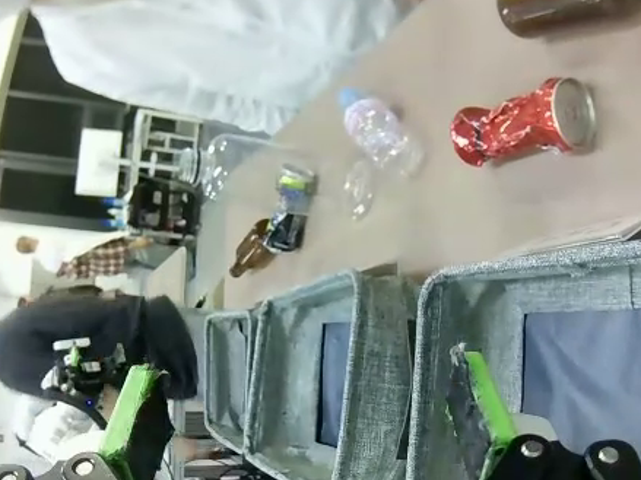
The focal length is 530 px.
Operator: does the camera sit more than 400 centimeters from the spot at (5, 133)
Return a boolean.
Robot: True
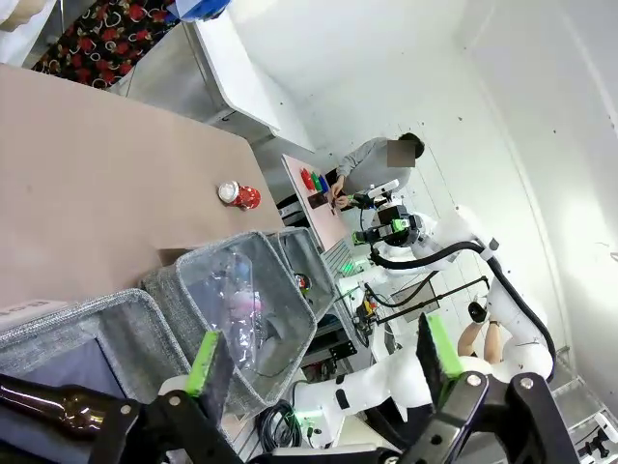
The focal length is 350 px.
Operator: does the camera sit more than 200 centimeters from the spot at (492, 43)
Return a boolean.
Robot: True
